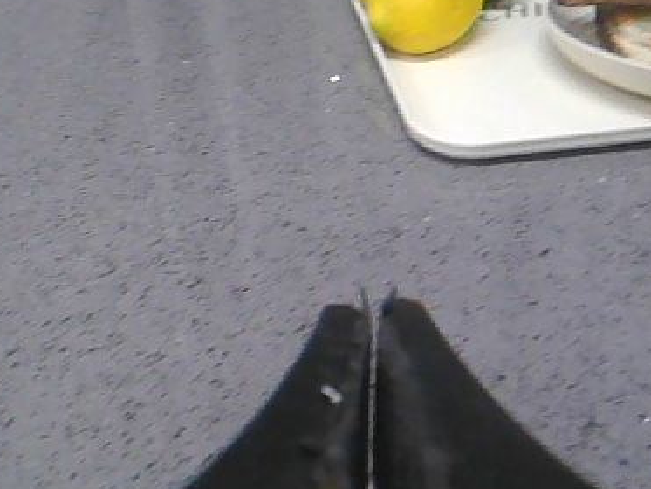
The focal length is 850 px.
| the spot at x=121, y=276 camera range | 364 millimetres |
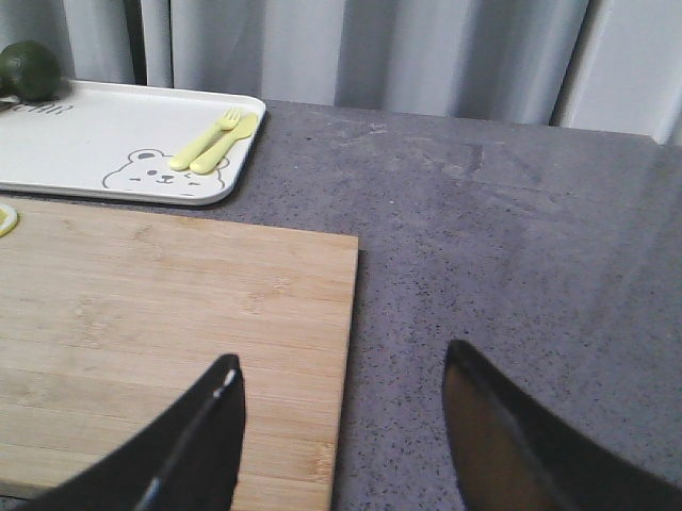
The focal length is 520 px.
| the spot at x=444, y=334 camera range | 374 millimetres |
